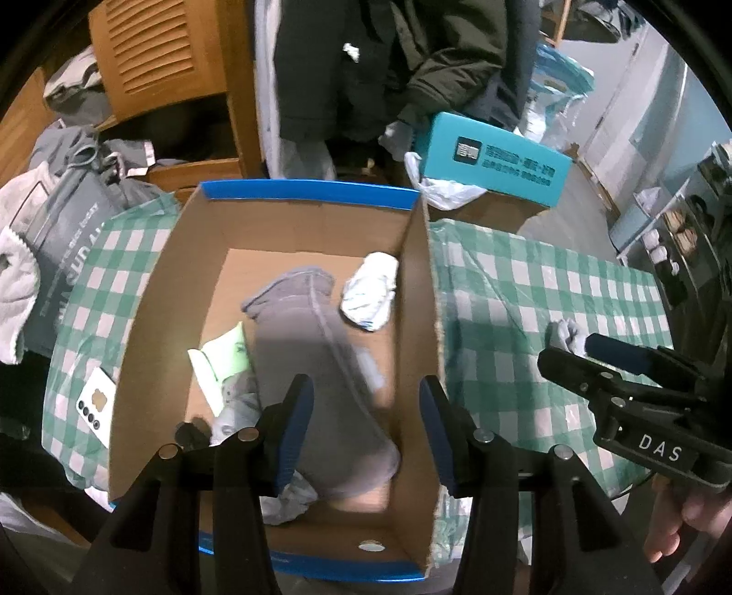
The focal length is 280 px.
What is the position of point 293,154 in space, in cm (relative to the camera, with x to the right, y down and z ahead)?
(-18.1, -39.0, 62.1)

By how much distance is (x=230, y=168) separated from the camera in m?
0.640

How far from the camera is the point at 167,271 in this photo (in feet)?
0.668

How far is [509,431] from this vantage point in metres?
0.255

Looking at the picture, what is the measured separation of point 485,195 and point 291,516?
62.5cm

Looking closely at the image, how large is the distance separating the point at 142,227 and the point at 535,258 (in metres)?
0.606

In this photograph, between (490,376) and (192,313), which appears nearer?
(192,313)

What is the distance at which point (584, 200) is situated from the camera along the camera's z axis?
3.715ft

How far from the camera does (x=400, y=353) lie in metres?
0.270

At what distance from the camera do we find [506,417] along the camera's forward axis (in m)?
0.262

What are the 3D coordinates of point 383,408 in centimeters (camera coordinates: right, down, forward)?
(1.9, 9.6, 25.8)

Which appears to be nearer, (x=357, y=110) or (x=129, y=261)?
(x=129, y=261)

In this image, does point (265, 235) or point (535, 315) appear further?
point (535, 315)

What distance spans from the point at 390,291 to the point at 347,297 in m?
0.046

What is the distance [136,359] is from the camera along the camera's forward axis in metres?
0.164

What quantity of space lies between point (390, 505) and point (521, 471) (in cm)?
20.8

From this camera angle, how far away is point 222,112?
0.651m

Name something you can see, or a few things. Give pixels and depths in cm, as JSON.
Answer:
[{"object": "white rolled cloth", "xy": [371, 293], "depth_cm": 25.9}, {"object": "long grey knitted garment", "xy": [320, 366], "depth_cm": 22.9}]
